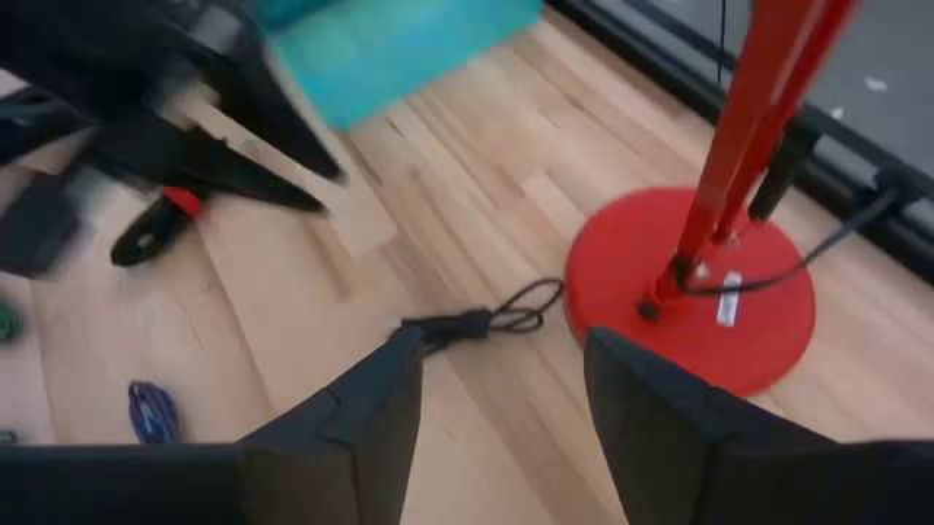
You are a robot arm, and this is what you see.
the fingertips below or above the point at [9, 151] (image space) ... below
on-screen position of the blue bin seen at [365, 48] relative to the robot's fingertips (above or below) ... above
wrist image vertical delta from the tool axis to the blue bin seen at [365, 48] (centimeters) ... 9.2 up
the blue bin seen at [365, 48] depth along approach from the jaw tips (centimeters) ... 41.1
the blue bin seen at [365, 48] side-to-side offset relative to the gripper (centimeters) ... 10.6 left
